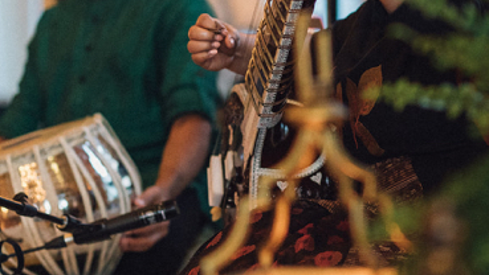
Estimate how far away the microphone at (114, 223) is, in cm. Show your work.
Edge pixels: (33, 248), (177, 215)
Real size parallel to the image plane ≈ 20.1 cm
Apparent size = sqrt((177 - 33)^2 + (248 - 215)^2) = 148 px
Focal length ≈ 1140 px
Depth = focal length * real size / apparent size = 1140 * 20.1 / 148 = 154.8 cm
